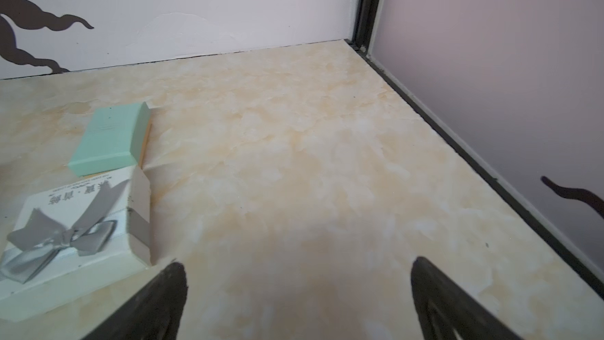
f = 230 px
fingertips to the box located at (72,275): 15.0 cm
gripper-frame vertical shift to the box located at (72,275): down by 4.4 cm
